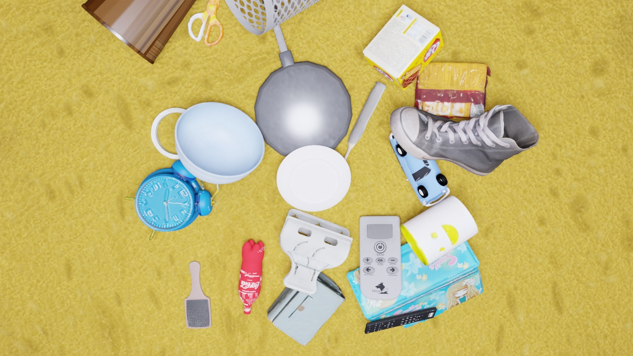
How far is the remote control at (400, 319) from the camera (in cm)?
83.8
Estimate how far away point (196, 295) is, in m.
0.860
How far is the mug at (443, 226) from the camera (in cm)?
79.3
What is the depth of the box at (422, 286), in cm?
84.3
